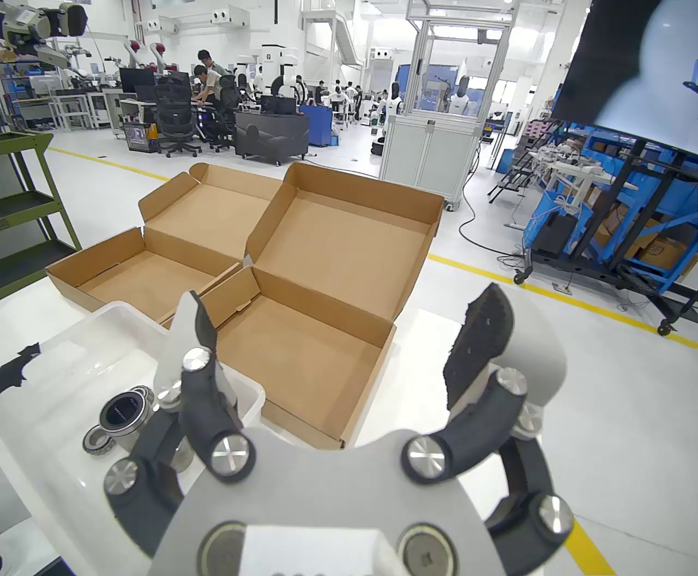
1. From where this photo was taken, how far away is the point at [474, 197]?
3.31 meters.
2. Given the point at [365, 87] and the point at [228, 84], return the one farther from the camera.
The point at [365, 87].
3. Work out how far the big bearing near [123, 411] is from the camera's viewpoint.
0.31 meters.
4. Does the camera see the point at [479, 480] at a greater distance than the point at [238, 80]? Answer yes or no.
No.
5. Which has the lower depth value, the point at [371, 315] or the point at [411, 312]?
The point at [371, 315].
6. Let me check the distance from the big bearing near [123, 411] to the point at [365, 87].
6.53 meters.
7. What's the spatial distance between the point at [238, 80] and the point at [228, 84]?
0.14 meters.
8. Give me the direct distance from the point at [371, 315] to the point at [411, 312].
0.14 meters.
